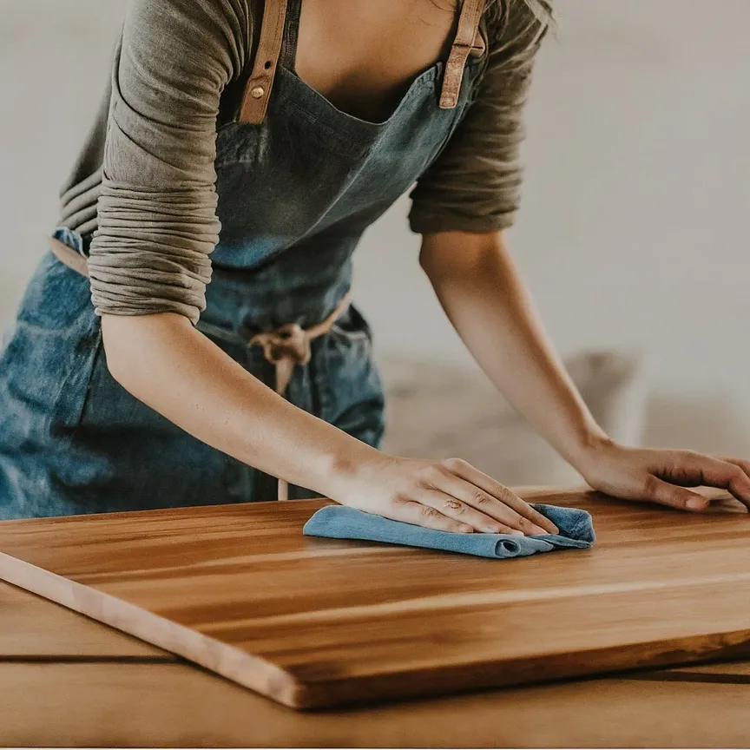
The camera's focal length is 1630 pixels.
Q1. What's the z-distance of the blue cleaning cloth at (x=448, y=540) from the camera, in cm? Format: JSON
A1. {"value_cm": 125.8}

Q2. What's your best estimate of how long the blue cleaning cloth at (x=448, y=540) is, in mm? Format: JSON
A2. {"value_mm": 230}

